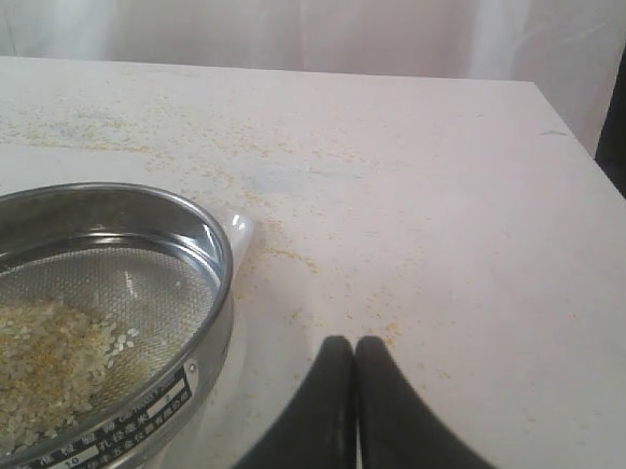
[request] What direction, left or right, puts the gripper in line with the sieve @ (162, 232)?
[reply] Left.
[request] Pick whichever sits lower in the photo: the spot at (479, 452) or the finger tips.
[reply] The spot at (479, 452).
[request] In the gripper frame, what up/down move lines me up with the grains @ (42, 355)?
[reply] Down 0.093 m.
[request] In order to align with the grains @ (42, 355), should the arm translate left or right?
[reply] Left.
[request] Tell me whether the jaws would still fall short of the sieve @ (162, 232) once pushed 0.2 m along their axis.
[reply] Yep.
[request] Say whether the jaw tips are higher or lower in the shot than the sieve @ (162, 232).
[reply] Lower.
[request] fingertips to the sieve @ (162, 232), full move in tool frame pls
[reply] Left 0.125 m, then down 0.053 m, then forward 0.248 m.
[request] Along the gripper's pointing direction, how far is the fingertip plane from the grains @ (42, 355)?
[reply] 0.158 m.
